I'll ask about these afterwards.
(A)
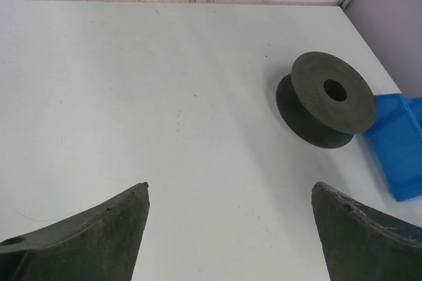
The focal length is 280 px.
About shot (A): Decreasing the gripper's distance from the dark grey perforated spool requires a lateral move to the right.
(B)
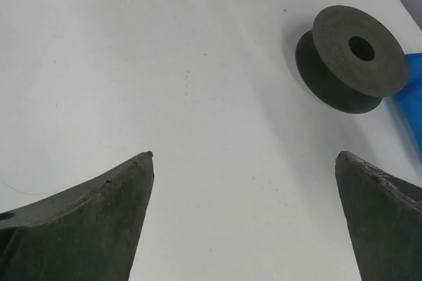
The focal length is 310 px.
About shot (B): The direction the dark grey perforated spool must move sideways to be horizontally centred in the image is left.
